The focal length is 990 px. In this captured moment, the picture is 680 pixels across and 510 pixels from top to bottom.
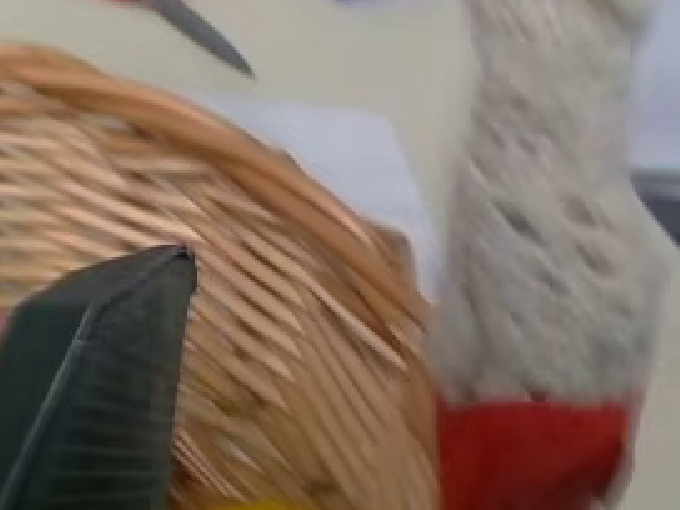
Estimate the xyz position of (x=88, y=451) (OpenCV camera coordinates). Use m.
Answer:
(-0.018, 0.014, 0.071)

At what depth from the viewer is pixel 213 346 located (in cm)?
22.6

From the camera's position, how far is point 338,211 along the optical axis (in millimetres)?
206

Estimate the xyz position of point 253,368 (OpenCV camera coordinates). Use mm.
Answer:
(-19, 25, 221)

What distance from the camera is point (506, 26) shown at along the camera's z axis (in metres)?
0.093

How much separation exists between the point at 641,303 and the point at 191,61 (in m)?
0.399

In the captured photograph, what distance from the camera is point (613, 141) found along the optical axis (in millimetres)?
95

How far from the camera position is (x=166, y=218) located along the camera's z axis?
224 millimetres

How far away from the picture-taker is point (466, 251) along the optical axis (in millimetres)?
97

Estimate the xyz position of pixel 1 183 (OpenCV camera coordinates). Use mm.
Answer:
(-77, -16, 227)

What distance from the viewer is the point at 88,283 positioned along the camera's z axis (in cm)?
8.7

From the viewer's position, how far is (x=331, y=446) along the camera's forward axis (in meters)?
0.208

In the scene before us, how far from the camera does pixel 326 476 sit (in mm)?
209
